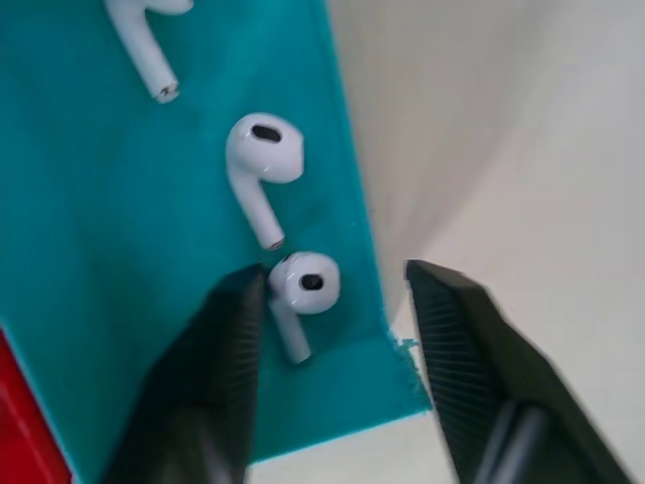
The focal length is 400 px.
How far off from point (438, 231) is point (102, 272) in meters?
0.100

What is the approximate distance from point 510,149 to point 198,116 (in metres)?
0.095

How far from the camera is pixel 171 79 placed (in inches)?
3.95

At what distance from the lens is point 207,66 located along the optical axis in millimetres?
103

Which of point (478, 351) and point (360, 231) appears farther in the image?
point (360, 231)

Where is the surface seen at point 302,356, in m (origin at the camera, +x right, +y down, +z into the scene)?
(-0.004, 0.034, 0.119)

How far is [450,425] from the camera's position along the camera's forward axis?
77mm

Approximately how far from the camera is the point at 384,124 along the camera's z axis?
114 millimetres

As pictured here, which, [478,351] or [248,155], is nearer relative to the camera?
[478,351]

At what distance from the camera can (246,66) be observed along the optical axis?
10.4 cm

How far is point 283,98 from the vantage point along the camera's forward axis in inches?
4.19

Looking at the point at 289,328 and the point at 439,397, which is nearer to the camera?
the point at 439,397

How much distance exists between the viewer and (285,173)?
0.328 ft

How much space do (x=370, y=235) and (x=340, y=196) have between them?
16 millimetres

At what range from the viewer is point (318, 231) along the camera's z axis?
0.377 ft

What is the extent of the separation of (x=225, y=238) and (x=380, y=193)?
4.7cm

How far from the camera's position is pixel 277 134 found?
3.87 inches

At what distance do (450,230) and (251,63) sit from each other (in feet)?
0.254

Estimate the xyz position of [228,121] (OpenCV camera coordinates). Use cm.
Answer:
(-2.4, -3.2, 10.6)

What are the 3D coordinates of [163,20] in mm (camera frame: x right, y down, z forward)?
(-38, -55, 98)

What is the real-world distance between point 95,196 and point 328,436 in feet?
0.288
